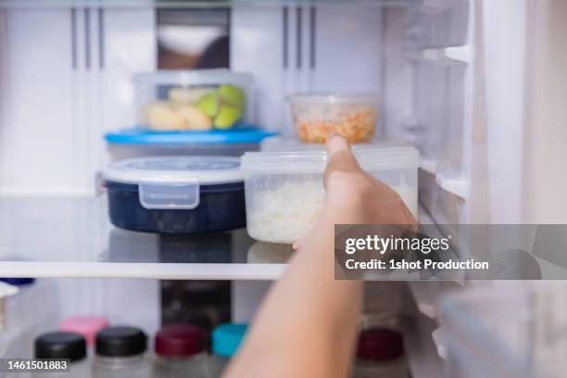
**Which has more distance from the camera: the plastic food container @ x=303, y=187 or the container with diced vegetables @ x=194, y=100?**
the container with diced vegetables

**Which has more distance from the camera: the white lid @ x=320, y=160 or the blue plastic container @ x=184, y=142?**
the blue plastic container

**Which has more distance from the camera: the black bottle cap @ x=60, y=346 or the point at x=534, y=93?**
the black bottle cap @ x=60, y=346

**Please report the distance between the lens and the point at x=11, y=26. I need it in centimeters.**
146.0 cm

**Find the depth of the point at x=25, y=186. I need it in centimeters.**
147.5 cm

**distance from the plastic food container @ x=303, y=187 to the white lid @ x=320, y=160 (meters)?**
0.029 m

